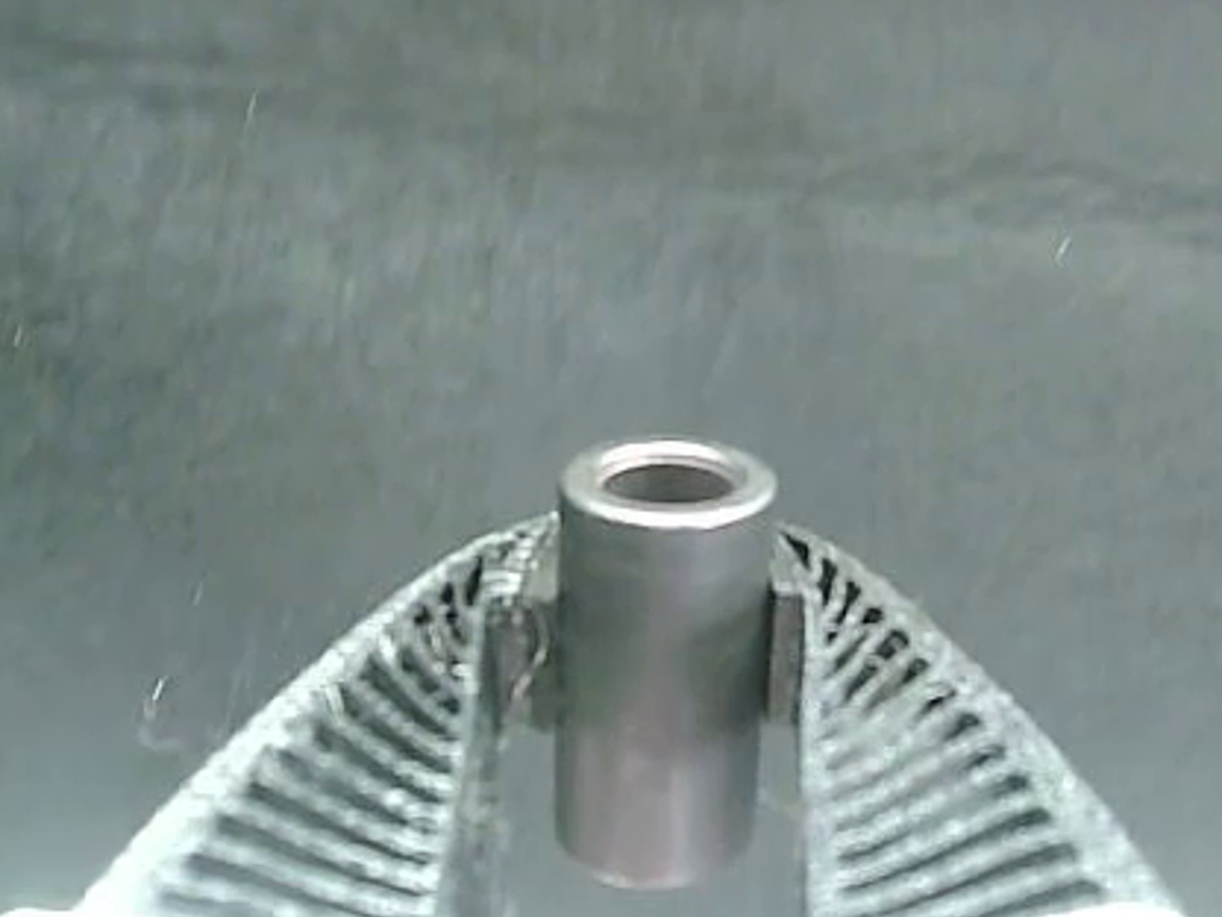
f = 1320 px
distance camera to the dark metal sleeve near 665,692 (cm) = 12
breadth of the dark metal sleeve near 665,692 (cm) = 2
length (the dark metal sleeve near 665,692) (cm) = 4
